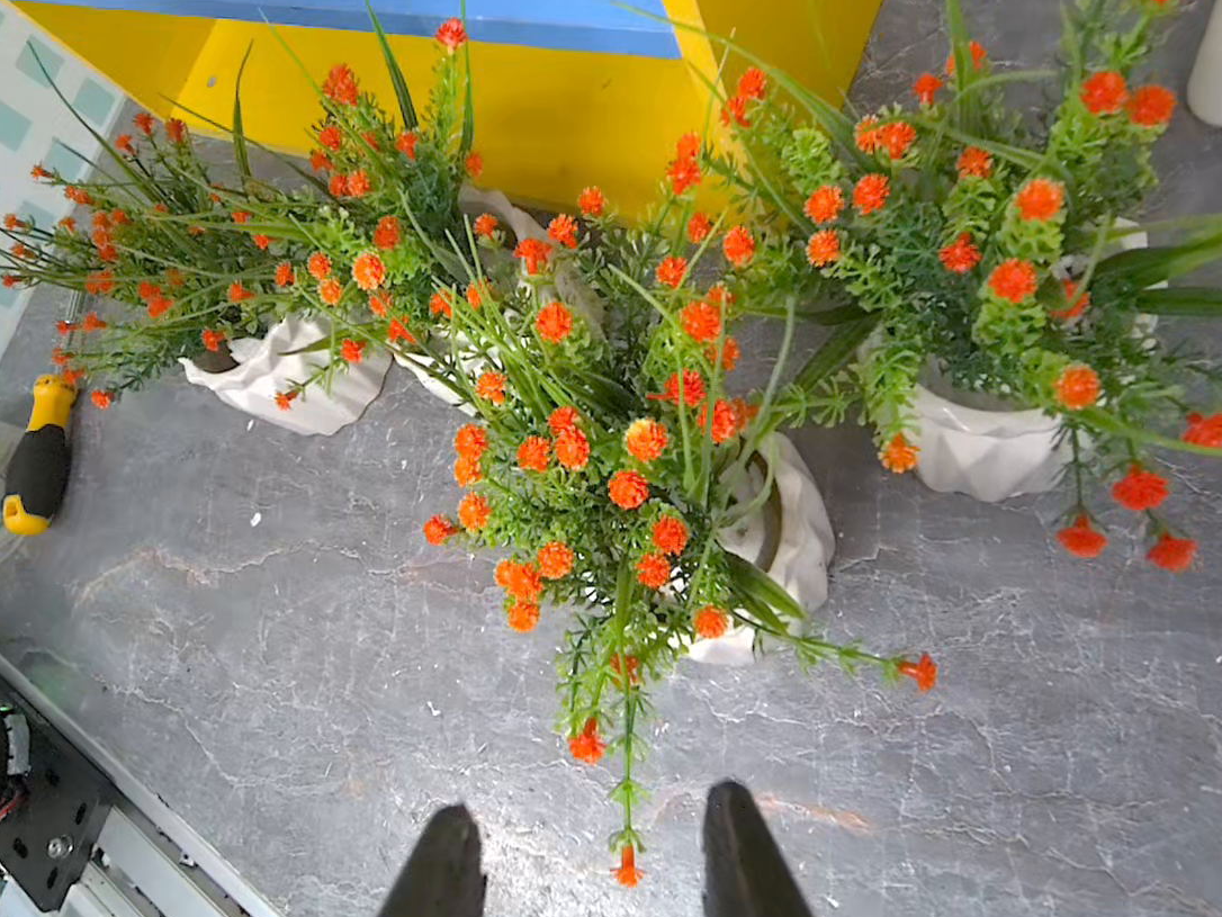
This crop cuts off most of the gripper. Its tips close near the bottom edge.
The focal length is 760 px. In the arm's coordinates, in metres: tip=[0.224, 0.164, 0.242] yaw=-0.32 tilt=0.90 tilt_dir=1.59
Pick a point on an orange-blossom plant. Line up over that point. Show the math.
Orange-blossom plant: pixel (610, 467)
Where the gripper would land: (811, 785)
Gap right in the image ≈ -0.021 m
Gap up in the image ≈ 0.074 m
Image right, in the arm's axes = (cos(yaw), sin(yaw)) = (cos(-0.32), sin(-0.32)) = (0.949, -0.315)
Image up, in the arm's axes = (-sin(yaw), cos(yaw)) = (0.315, 0.949)
Move = gap right × image right + gap up × image up = -0.021 × (0.949, -0.315) + 0.074 × (0.315, 0.949) = (0.003, 0.077) m
Goal = tip + move = (0.224, 0.164) + (0.003, 0.077) = (0.227, 0.241) m
Distance to move = √(0.003² + 0.077²) = 0.077 m
Already lined up (within 0.02 m)? 0.077 ≥ 0.02, so no
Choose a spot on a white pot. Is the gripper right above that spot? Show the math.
White pot: pixel (272, 359)
Where the gripper would land: (811, 785)
Gap right in the image ≈ -0.233 m
Gap up in the image ≈ 0.181 m
Image right, in the arm's axes = (cos(yaw), sin(yaw)) = (cos(-0.32), sin(-0.32)) = (0.949, -0.315)
Image up, in the arm's axes = (-sin(yaw), cos(yaw)) = (0.315, 0.949)
Move = gap right × image right + gap up × image up = -0.233 × (0.949, -0.315) + 0.181 × (0.315, 0.949) = (-0.164, 0.245) m
Goal = tip + move = (0.224, 0.164) + (-0.164, 0.245) = (0.060, 0.409) m
Distance to move = √((-0.164)² + 0.245²) = 0.295 m
Lined up (within 0.02 m)? 0.295 ≥ 0.02, so no
